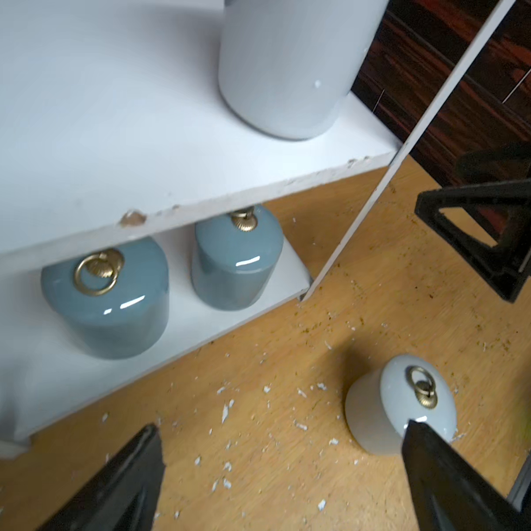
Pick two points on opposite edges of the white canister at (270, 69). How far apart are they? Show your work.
Actual span ≈ 7.3 cm
Endpoints: (219, 69), (358, 69)
Span in the image = 358 - 219 = 139 px
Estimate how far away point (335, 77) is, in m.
0.14
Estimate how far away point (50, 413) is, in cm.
21.3
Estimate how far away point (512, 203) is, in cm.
16.0
